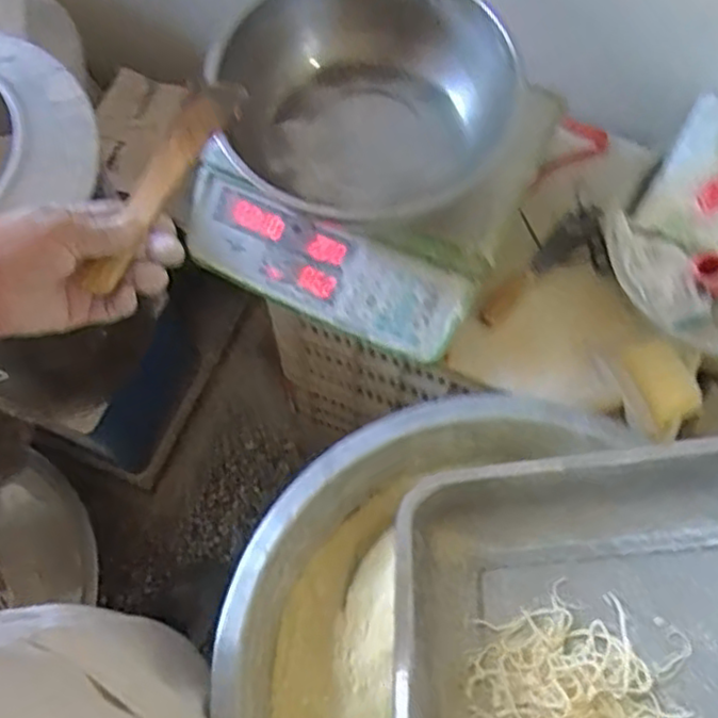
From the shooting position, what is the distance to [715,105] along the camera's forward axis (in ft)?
2.425

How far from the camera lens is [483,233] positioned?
0.790 meters

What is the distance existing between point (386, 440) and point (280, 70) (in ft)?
1.322

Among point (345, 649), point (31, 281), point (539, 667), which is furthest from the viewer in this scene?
point (345, 649)

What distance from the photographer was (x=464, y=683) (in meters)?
0.521

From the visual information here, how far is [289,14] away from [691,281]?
50.0 centimetres

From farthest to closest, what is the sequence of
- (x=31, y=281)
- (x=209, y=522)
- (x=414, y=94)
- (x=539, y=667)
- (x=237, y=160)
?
(x=209, y=522), (x=414, y=94), (x=237, y=160), (x=539, y=667), (x=31, y=281)

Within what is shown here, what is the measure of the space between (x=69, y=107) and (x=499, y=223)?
46.9 centimetres

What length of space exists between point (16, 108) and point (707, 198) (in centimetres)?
72.4

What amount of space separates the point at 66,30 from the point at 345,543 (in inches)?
29.47

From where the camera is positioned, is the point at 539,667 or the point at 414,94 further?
the point at 414,94

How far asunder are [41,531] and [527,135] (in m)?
0.984

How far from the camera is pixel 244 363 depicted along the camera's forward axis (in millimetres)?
1390

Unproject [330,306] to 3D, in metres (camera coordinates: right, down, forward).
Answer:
(-0.030, -0.056, 0.786)

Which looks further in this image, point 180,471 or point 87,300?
point 180,471

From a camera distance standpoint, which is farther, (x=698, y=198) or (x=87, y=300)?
(x=698, y=198)

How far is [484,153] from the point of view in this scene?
730mm

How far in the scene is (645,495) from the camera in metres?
0.540

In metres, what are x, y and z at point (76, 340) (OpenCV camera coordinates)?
(-0.335, -0.022, 0.874)

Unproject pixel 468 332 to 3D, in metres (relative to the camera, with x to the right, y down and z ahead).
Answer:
(0.123, -0.029, 0.833)

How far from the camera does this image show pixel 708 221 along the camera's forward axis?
0.793m

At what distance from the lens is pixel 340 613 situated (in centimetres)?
73.6

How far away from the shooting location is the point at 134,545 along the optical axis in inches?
50.33
